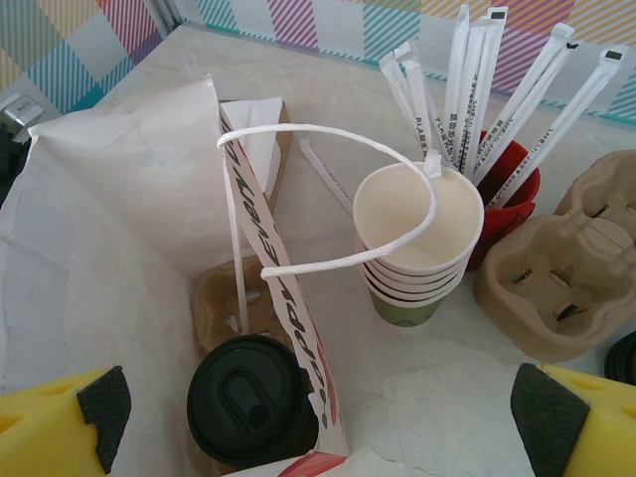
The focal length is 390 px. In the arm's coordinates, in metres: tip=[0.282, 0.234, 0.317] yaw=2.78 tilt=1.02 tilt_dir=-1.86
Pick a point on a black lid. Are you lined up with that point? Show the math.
Black lid: pixel (624, 358)
Going straight down, the gripper lands at: (359, 454)
Offset right in the picture ≈ 0.225 m
Offset up in the picture ≈ 0.065 m
Picture right, in the arm's axes = (cos(yaw), sin(yaw)) = (cos(2.78), sin(2.78)) = (-0.935, 0.354)
Picture up, in the arm's axes = (-sin(yaw), cos(yaw)) = (-0.354, -0.935)
Move = offset right × picture right + offset up × picture up = 0.225 × (-0.935, 0.354) + 0.065 × (-0.354, -0.935) = (-0.233, 0.019) m
Goal = tip + move = (0.282, 0.234) + (-0.233, 0.019) = (0.049, 0.253) m
Length of the move = √((-0.233)² + 0.019²) = 0.234 m
Lined up (within 0.02 m)? 0.234 ≥ 0.02, so no
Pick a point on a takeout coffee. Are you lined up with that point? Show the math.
Takeout coffee: pixel (248, 397)
Going straight down, the gripper lands at: (359, 454)
Offset right in the picture ≈ -0.070 m
Offset up in the picture ≈ 0.030 m
Picture right, in the arm's axes = (cos(yaw), sin(yaw)) = (cos(2.78), sin(2.78)) = (-0.935, 0.354)
Picture up, in the arm's axes = (-sin(yaw), cos(yaw)) = (-0.354, -0.935)
Move = offset right × picture right + offset up × picture up = -0.070 × (-0.935, 0.354) + 0.030 × (-0.354, -0.935) = (0.055, -0.053) m
Goal = tip + move = (0.282, 0.234) + (0.055, -0.053) = (0.337, 0.181) m
Length of the move = √(0.055² + (-0.053)²) = 0.076 m
Lined up (within 0.02 m)? 0.076 ≥ 0.02, so no
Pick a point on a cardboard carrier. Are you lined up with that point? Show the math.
Cardboard carrier: pixel (224, 298)
Going straight down, the gripper lands at: (359, 454)
Offset right in the picture ≈ -0.135 m
Offset up in the picture ≈ 0.151 m
Picture right, in the arm's axes = (cos(yaw), sin(yaw)) = (cos(2.78), sin(2.78)) = (-0.935, 0.354)
Picture up, in the arm's axes = (-sin(yaw), cos(yaw)) = (-0.354, -0.935)
Move = offset right × picture right + offset up × picture up = -0.135 × (-0.935, 0.354) + 0.151 × (-0.354, -0.935) = (0.073, -0.189) m
Goal = tip + move = (0.282, 0.234) + (0.073, -0.189) = (0.355, 0.045) m
Length of the move = √(0.073² + (-0.189)²) = 0.203 m
Lined up (within 0.02 m)? 0.203 ≥ 0.02, so no
